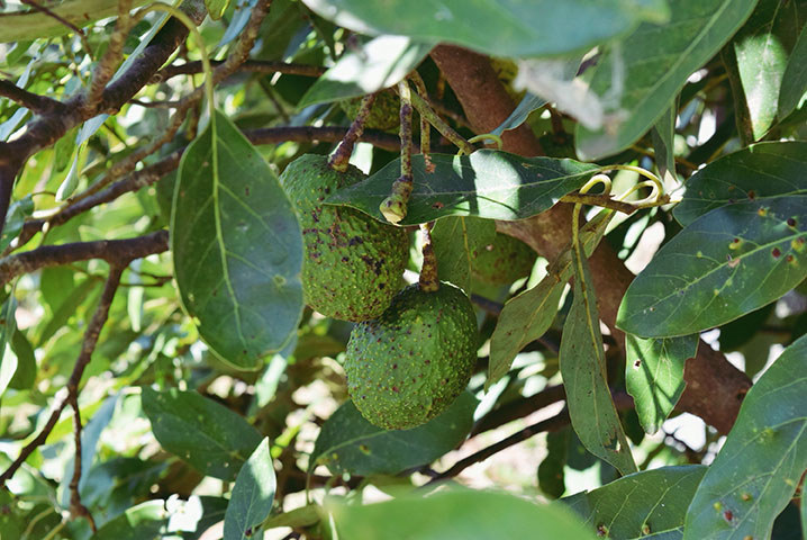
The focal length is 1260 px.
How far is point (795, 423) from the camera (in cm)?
58.0
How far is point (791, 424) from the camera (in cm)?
58.0
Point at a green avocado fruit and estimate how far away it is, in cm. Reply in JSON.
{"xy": [343, 244], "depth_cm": 66.1}
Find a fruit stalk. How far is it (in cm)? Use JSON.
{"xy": [406, 177], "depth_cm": 62.9}
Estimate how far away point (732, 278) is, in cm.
64.1
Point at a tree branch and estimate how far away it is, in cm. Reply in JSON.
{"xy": [553, 237], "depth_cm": 78.6}
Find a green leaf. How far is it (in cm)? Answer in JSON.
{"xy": [471, 186], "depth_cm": 63.9}
